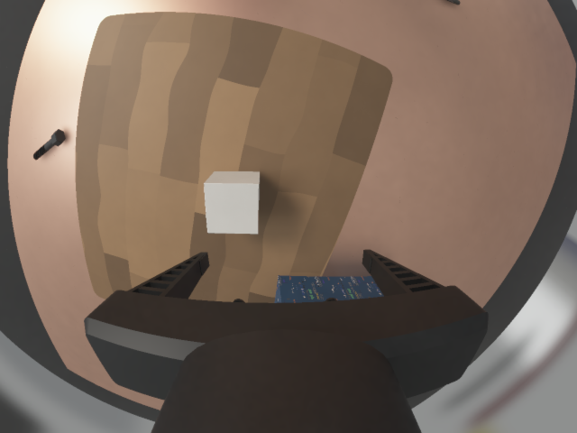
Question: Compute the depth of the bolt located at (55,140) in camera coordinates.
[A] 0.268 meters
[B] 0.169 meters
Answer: B

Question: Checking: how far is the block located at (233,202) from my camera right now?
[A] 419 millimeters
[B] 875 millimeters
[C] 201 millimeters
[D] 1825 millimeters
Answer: C

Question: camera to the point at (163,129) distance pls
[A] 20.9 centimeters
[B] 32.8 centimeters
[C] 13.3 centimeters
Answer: A

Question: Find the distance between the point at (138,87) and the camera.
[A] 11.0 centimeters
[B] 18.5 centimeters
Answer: B

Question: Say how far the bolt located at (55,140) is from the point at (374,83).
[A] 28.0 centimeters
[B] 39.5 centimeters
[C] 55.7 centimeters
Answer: B

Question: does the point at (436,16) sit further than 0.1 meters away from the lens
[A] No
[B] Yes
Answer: B

